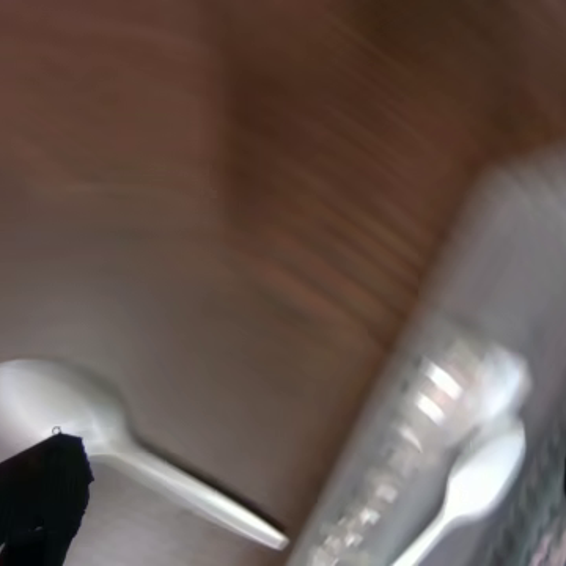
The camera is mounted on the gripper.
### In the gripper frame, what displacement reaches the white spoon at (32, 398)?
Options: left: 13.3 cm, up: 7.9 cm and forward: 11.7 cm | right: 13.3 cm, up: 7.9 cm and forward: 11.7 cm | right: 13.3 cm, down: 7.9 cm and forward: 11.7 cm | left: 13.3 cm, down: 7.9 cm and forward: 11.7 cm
left: 13.3 cm, down: 7.9 cm and forward: 11.7 cm

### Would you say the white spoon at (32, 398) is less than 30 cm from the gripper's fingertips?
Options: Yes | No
Yes

